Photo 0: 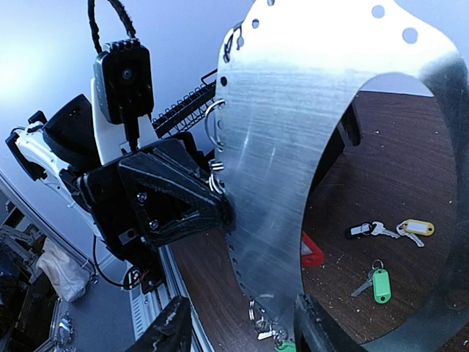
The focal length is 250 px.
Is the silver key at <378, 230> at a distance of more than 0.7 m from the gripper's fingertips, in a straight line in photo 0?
No
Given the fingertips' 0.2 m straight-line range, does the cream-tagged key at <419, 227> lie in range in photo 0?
No
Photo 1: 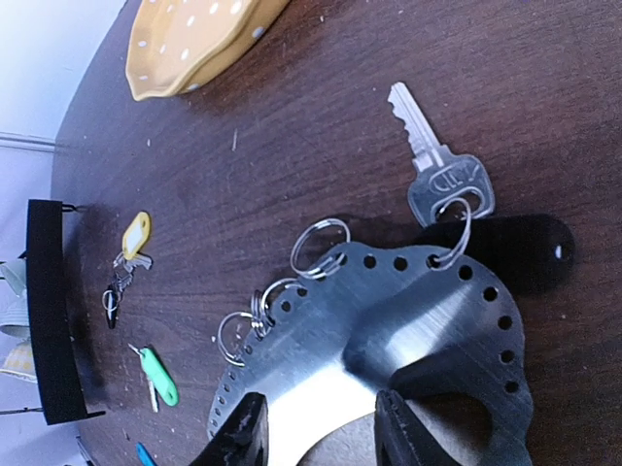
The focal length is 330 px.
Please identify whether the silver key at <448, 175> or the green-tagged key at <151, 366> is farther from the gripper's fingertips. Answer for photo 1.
The green-tagged key
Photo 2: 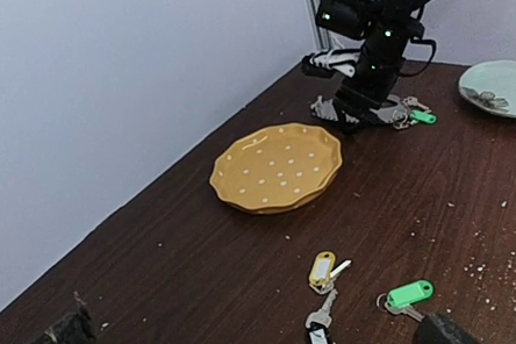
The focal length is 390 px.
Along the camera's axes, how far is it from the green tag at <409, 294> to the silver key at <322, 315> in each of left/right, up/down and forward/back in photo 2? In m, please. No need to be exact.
0.09 m to the left; 0.02 m down; 0.01 m forward
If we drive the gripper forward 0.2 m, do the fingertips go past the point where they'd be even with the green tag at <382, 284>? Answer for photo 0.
Yes
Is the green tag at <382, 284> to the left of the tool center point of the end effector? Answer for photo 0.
No
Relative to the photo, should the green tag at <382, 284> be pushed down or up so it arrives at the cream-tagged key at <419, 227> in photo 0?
Up
